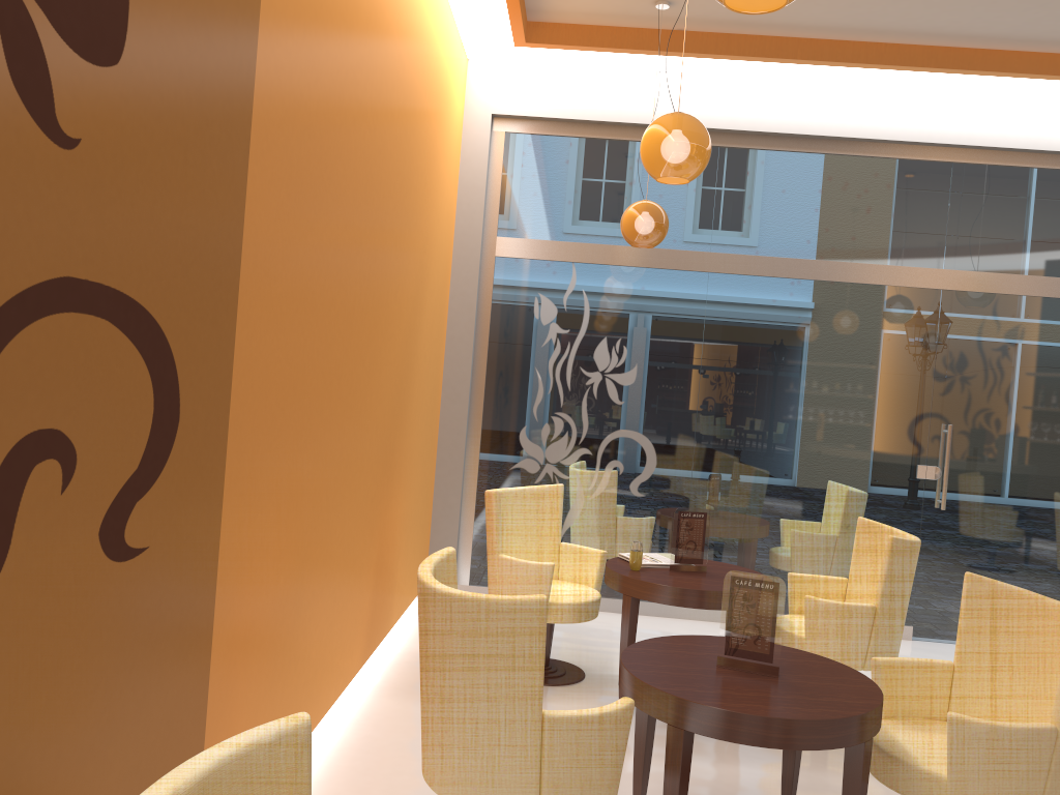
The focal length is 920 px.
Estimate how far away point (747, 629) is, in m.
3.131
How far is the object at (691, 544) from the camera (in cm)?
485.2
